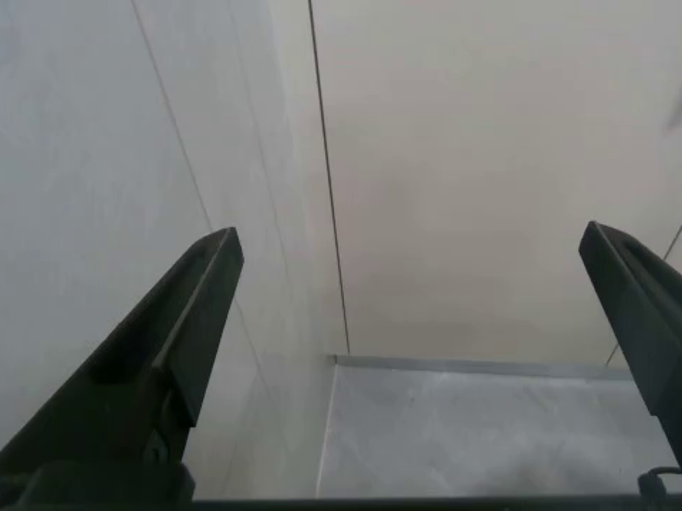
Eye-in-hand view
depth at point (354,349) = 73 cm.
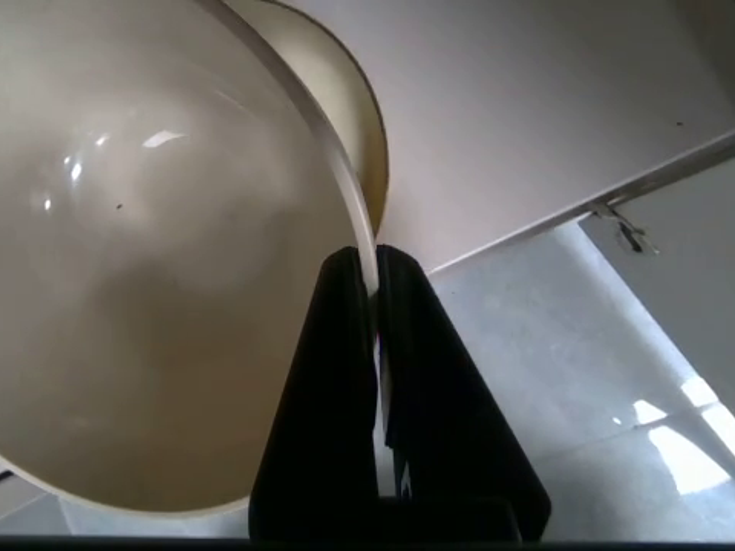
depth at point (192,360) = 18 cm.
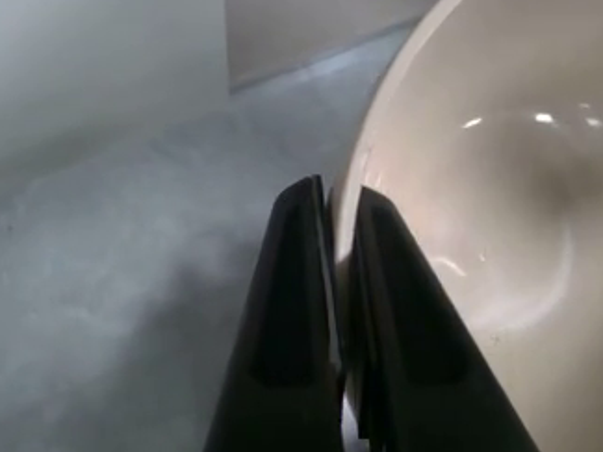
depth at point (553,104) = 17 cm.
